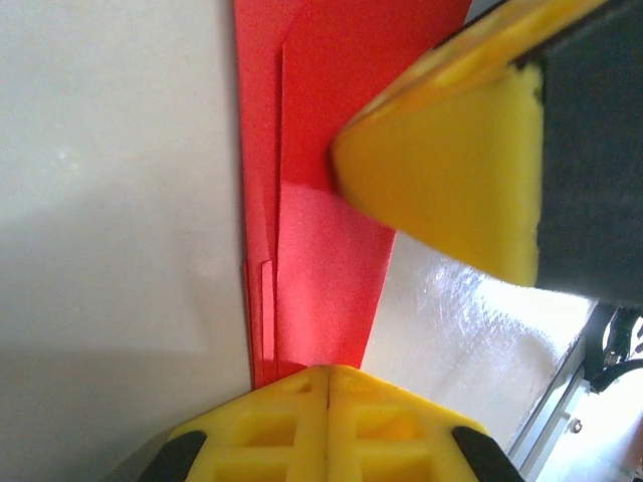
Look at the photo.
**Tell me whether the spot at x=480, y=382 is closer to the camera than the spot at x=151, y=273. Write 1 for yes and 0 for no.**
0

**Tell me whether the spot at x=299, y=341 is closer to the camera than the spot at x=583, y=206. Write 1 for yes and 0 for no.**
0

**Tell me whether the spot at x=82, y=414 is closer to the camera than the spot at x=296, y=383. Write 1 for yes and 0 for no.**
1

